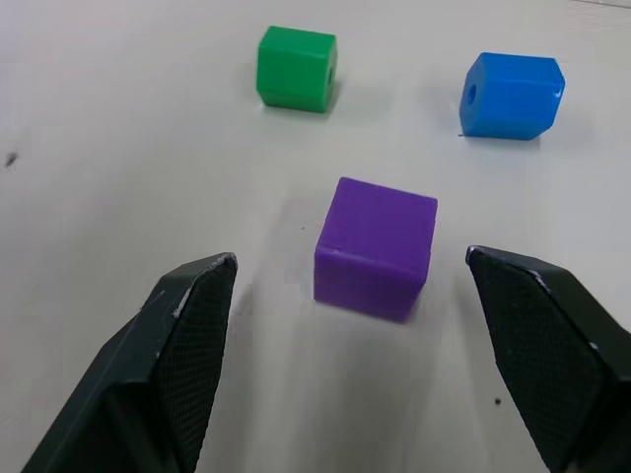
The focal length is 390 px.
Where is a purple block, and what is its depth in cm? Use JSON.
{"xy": [376, 248], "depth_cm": 9.8}
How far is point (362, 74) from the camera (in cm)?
18.9
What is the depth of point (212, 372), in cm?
8.0
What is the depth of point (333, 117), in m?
0.17
